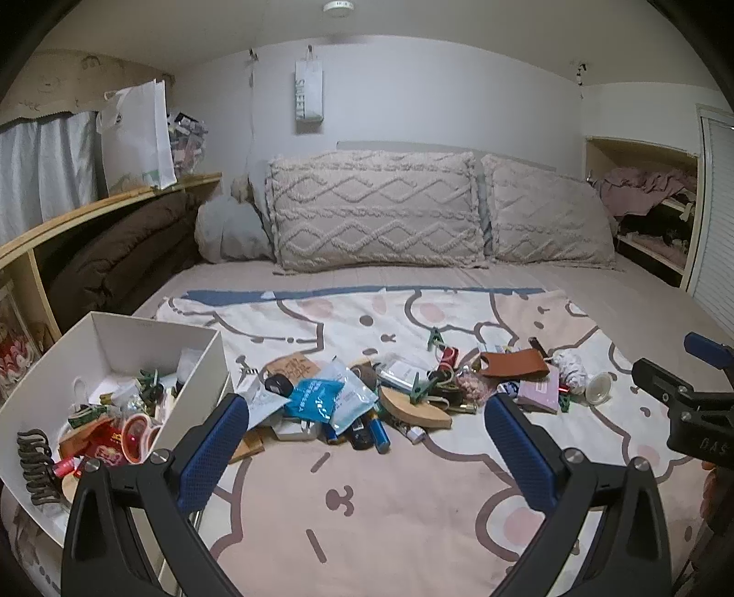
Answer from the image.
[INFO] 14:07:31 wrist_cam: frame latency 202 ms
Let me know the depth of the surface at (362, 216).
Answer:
approximately 79.0 centimeters
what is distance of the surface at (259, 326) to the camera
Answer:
approximately 52.3 centimeters
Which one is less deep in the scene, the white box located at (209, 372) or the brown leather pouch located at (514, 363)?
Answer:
the white box
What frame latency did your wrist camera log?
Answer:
The logged frame latency was 202 ms.
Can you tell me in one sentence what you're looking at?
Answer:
I see a bed with textured pillows and a cartoon-print blanket, with a pile of small items on it and a white box holding more small items on the left.
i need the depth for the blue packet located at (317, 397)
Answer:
approximately 33.5 centimeters
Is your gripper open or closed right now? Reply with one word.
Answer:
Open
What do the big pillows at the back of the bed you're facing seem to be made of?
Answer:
They seem to be made of textured fabric.
